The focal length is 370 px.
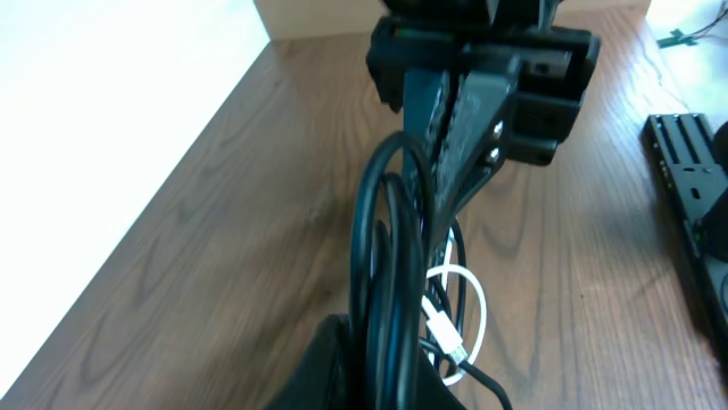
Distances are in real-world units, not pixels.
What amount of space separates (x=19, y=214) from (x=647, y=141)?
0.802m

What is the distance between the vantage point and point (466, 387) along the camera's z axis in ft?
1.124

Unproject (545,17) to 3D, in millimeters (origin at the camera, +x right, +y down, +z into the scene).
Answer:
(85, -90, 175)

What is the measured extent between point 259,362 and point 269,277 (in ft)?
0.348

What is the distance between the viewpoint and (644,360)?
329 mm

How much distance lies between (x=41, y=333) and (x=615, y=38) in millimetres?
993

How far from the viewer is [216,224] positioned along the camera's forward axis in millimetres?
550

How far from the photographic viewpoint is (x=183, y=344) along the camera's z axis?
0.432m

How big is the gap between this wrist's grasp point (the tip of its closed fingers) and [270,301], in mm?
380

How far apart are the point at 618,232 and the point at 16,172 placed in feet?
2.322

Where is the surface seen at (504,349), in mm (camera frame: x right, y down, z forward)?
(134, 140, 359)

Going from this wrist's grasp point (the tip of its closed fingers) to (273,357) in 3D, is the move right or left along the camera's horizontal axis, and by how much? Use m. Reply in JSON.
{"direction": "left", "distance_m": 0.100}

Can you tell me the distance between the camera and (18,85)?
1.440 ft

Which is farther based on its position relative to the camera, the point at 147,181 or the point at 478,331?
the point at 147,181

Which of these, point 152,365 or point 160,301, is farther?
point 160,301

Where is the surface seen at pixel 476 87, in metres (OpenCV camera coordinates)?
(0.047, -0.051, 0.158)

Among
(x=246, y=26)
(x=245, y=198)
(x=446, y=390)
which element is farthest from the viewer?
(x=246, y=26)

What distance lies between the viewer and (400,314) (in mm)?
72

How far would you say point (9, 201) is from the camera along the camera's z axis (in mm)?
435

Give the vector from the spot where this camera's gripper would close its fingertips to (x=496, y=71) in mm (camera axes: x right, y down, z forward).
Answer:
(58, -92, 65)

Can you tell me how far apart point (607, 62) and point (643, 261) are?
0.388 metres

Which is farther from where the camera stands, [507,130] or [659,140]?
[659,140]

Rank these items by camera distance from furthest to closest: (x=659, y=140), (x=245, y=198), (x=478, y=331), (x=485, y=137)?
(x=245, y=198) > (x=659, y=140) > (x=478, y=331) > (x=485, y=137)

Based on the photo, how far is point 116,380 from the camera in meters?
0.419

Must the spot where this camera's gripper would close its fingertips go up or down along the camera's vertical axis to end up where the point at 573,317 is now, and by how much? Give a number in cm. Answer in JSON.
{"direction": "down", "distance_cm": 7.7}

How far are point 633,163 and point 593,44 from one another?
397mm

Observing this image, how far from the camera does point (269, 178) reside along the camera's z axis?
1.947ft
